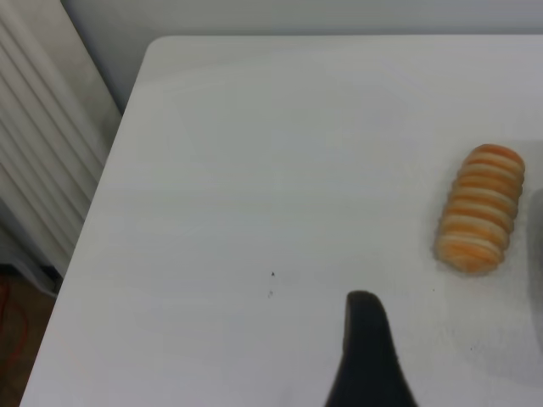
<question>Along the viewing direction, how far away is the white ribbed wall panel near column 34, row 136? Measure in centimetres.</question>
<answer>76.1 centimetres</answer>
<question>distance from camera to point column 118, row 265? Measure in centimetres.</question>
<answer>54.8 centimetres</answer>
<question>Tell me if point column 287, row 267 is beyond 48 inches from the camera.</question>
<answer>No</answer>
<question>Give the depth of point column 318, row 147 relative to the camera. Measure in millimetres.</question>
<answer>614 millimetres</answer>
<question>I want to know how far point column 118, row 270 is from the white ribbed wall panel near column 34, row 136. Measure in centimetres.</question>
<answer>33.1 centimetres</answer>
